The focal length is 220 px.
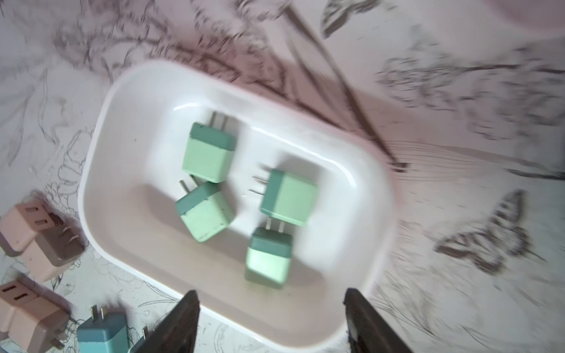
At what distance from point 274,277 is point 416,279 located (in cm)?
14.2

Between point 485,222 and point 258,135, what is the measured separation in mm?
234

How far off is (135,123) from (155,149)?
0.041 meters

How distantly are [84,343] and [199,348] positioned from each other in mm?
123

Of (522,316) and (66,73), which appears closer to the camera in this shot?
(522,316)

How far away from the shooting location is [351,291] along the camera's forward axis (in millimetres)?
95

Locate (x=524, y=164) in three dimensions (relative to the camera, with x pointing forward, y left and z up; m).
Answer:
(0.214, -0.223, 0.010)

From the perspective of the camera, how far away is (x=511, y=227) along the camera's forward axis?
21.7 centimetres

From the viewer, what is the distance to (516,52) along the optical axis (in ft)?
0.687

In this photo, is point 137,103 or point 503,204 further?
point 503,204

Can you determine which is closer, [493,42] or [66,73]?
[493,42]

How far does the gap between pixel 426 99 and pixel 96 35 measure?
0.358 m

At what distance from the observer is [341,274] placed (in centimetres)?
22.6

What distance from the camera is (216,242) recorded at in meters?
0.240

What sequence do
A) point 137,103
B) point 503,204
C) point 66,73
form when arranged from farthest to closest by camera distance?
point 66,73
point 503,204
point 137,103

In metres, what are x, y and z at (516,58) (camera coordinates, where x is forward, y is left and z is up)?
(0.210, -0.211, 0.100)

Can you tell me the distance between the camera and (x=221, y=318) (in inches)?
6.81

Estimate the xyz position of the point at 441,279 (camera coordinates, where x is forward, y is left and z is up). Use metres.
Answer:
(0.222, -0.156, -0.095)

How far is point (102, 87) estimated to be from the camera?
24.2cm

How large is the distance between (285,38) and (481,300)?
308 mm

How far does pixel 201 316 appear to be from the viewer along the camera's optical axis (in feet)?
0.804

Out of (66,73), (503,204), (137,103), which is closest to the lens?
(137,103)

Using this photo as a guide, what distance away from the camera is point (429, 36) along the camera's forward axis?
0.214 metres
